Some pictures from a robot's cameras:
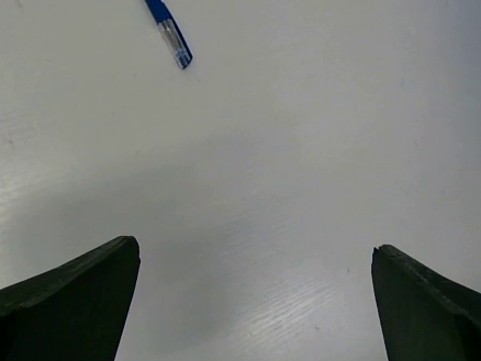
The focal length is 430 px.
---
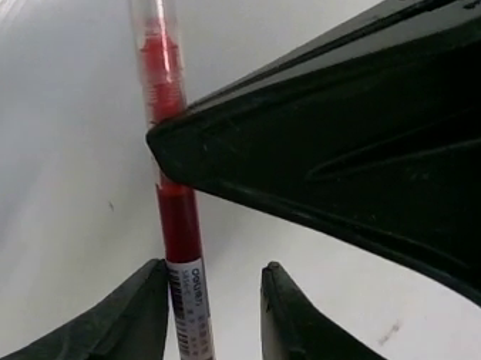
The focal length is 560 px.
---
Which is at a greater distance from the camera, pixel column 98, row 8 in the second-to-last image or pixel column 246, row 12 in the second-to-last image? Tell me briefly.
Pixel column 246, row 12 in the second-to-last image, I'd say.
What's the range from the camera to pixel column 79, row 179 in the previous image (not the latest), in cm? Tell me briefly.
Pixel column 79, row 179 in the previous image (not the latest) sits about 29.5 cm away.
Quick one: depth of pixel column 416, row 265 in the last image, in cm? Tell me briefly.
That's 12.8 cm.
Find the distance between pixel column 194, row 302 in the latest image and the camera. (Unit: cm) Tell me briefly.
That's 14.1 cm.
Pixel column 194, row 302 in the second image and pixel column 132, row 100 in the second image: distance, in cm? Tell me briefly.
Best guess: 16.4 cm.
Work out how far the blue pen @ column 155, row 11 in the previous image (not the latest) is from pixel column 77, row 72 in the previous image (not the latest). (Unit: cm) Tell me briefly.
Estimated: 7.2 cm.
